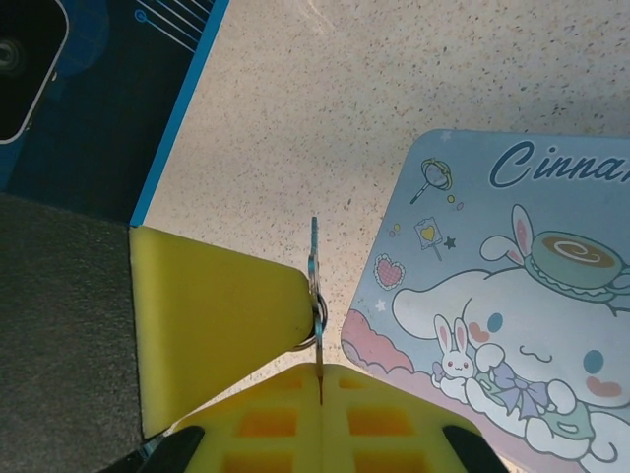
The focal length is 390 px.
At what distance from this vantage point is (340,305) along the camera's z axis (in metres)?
0.305

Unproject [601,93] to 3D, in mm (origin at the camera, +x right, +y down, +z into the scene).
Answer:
(166, -85, 221)

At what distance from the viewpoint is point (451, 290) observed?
0.172 metres

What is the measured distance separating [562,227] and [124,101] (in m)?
0.659

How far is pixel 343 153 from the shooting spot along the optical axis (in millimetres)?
348

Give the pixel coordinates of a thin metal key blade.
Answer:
(315, 258)

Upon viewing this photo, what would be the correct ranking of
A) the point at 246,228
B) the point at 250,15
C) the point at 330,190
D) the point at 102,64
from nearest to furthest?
1. the point at 330,190
2. the point at 246,228
3. the point at 250,15
4. the point at 102,64

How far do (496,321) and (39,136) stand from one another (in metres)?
0.648

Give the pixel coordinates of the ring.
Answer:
(317, 321)

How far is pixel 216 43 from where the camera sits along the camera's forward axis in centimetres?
59.9

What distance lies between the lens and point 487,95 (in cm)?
26.9

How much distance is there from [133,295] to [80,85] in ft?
2.138

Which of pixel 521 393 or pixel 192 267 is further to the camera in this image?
pixel 521 393

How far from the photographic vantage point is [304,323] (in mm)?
84

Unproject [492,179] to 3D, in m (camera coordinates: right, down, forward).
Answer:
(0.079, -0.027, 0.172)

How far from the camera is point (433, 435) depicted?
6.1 centimetres

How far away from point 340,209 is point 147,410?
0.925ft

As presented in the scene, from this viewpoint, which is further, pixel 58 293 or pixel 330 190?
pixel 330 190

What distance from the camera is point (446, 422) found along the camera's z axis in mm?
64
